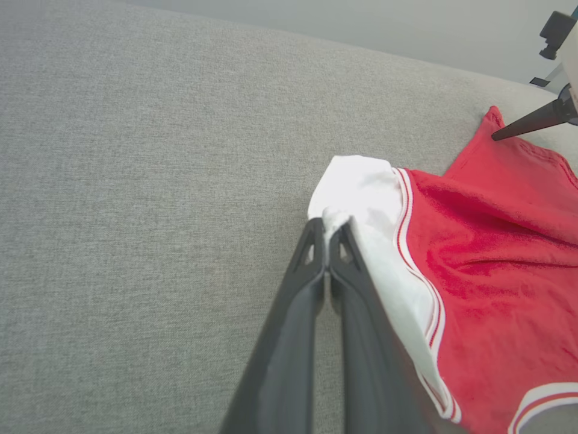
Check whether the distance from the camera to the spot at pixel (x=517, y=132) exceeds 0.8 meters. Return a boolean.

false

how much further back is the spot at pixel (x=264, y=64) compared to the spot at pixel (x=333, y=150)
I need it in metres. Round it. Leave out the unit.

0.05

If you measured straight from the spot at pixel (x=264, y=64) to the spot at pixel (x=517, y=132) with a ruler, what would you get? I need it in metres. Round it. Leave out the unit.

0.30

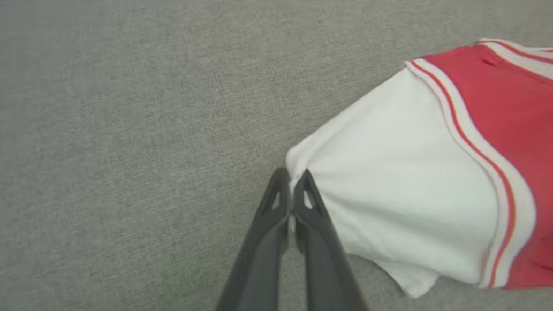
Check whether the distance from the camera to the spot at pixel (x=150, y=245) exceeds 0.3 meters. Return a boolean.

false

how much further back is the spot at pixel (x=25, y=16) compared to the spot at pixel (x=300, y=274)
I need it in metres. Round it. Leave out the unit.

0.05

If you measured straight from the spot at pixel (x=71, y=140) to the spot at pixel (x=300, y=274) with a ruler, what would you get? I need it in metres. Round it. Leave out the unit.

0.16

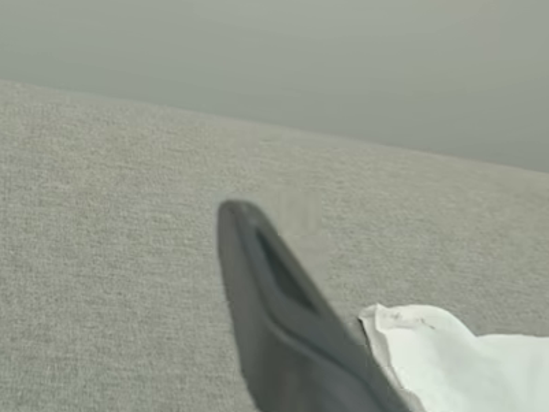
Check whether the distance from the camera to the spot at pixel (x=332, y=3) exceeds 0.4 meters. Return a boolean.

true

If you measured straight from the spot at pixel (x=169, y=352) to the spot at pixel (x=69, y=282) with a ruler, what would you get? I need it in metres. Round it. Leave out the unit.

0.05

